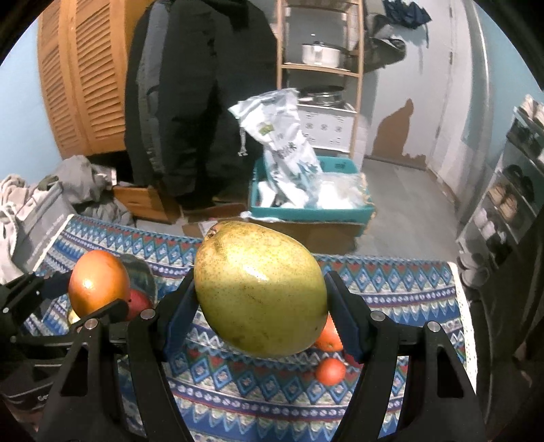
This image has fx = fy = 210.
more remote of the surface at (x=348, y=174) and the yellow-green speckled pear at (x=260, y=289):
surface at (x=348, y=174)
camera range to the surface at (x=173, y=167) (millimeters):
578
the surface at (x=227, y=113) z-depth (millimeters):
541
